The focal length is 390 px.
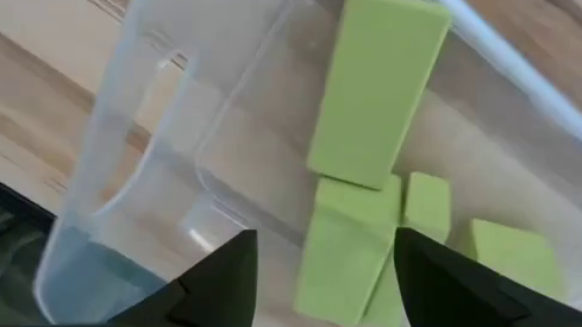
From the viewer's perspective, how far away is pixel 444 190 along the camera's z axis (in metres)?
0.137

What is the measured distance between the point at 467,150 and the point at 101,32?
14.6 centimetres

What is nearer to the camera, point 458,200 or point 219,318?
point 219,318

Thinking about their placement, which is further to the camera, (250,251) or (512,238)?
(512,238)

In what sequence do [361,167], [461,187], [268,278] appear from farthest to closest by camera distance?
[268,278], [461,187], [361,167]

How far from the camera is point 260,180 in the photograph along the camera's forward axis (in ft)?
0.566

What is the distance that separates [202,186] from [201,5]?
0.264ft

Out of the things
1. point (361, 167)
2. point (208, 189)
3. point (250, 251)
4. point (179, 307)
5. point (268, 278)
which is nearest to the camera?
point (179, 307)

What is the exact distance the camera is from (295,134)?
6.14 inches

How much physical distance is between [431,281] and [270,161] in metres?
0.096

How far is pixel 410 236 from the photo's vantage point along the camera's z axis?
0.322ft

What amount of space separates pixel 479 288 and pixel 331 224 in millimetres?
67

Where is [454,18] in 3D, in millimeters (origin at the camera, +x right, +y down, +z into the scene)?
(51, -45, 121)

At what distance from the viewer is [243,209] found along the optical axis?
18.4cm

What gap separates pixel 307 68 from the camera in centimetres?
14.0

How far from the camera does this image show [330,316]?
0.514ft

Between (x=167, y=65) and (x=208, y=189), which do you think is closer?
(x=167, y=65)

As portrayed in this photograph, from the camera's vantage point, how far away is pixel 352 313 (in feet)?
0.499

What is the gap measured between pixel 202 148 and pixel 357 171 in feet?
0.239

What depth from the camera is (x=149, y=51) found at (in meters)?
0.151

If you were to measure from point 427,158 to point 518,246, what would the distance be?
0.153ft

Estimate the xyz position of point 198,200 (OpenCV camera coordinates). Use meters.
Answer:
(-0.045, 0.018, 0.188)

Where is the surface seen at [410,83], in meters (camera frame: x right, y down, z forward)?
(0.036, -0.024, 0.117)
